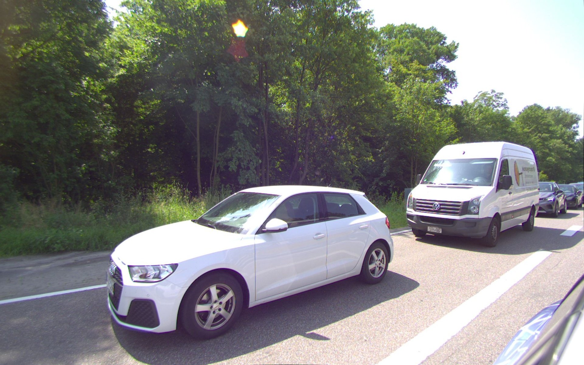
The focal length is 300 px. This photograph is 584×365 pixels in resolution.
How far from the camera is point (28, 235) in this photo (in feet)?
20.4

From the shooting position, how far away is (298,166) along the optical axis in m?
17.5

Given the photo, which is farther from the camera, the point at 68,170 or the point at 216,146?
the point at 216,146

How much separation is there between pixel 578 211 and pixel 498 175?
1270 cm

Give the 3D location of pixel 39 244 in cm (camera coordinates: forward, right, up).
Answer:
(614, -504, -127)

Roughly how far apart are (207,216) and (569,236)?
950 cm

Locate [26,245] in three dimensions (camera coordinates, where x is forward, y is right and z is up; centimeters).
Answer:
(609, -528, -130)

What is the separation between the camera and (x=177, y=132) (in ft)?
67.4

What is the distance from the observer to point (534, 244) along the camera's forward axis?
7.26 metres

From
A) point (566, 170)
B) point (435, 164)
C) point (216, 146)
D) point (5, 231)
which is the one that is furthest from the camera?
point (566, 170)

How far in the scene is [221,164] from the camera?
12887 mm

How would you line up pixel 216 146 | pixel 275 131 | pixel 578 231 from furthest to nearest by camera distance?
pixel 275 131
pixel 216 146
pixel 578 231

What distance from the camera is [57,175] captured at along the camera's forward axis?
10.2 meters

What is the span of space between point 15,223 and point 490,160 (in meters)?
11.9

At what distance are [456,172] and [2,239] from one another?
12186mm

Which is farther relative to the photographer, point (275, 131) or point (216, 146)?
point (275, 131)

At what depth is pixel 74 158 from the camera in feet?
32.9

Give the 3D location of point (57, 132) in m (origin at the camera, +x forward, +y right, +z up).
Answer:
(9.48, -7.23, 1.40)

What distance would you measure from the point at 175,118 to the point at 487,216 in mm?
14768

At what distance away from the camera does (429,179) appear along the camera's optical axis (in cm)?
826

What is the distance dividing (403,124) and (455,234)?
2693 cm

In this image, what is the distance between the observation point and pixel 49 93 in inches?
366

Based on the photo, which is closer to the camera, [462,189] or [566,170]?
[462,189]
